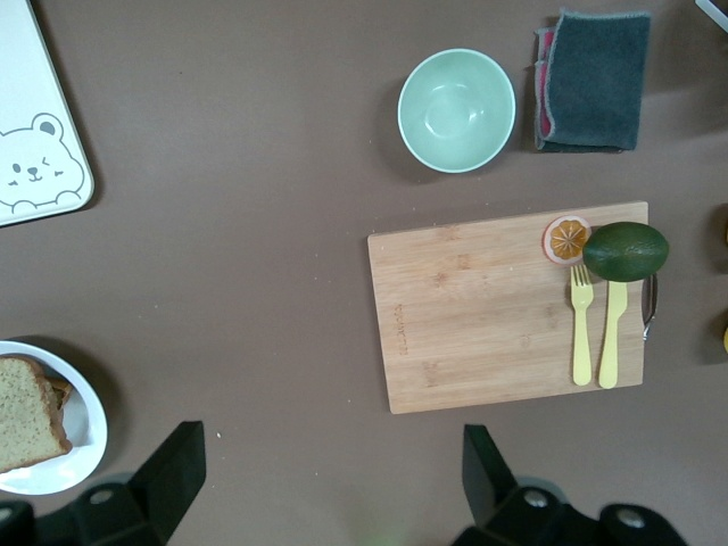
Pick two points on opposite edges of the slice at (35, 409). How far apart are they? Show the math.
Physical size ≈ 12.3 cm
Edge pixels: (35, 363), (35, 463)
Size in the image = 463 - 363 = 100 px
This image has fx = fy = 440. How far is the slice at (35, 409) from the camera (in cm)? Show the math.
Depth = focal length · physical size / size in the image = 440 · 12.3 / 100 = 54.1 cm
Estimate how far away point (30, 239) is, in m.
0.54
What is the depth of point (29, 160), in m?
0.51
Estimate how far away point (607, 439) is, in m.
0.59
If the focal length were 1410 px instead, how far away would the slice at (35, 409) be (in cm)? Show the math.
Depth = focal length · physical size / size in the image = 1410 · 12.3 / 100 = 173.4 cm
